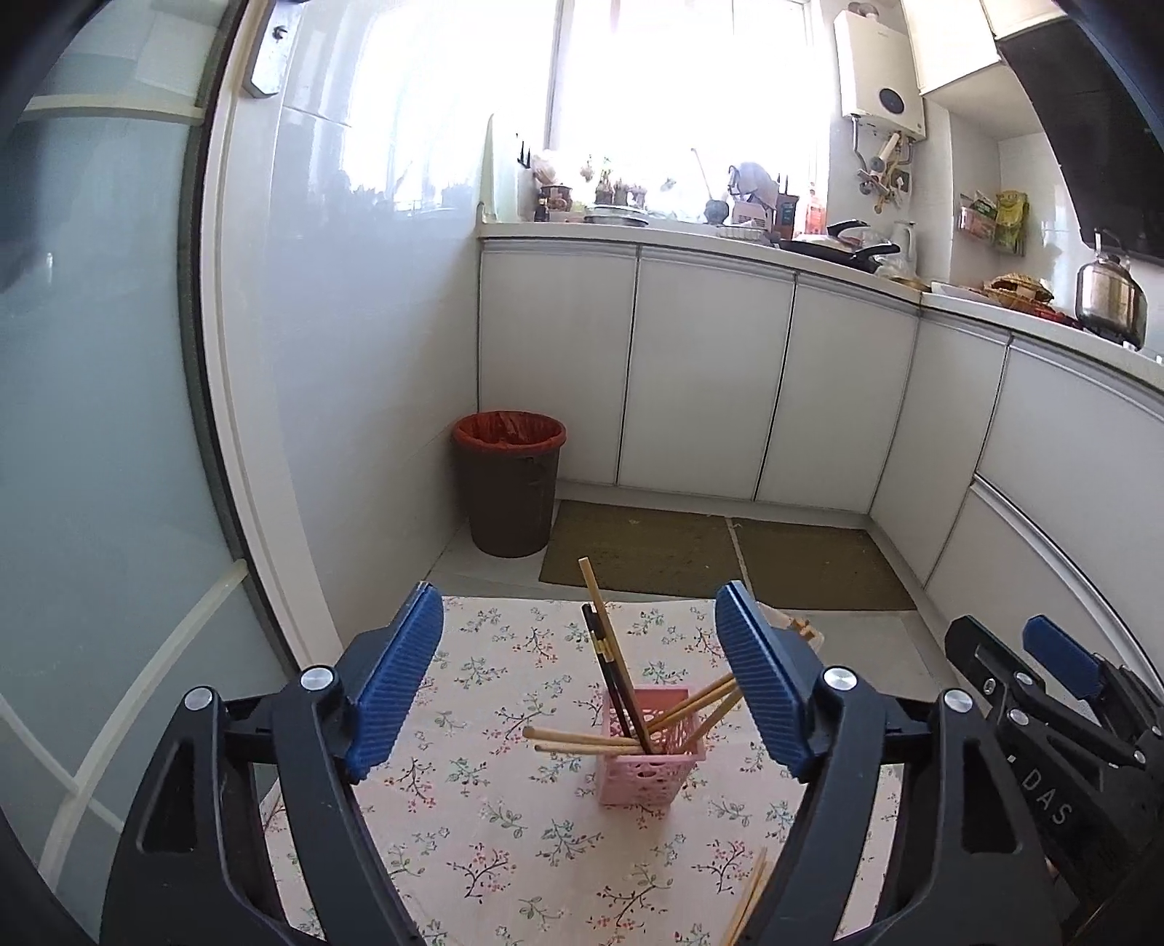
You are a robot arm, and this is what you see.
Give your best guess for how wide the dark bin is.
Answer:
~8.9 inches.
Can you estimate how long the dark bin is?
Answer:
~14.4 inches.
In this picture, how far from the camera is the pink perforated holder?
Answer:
~11.6 inches.
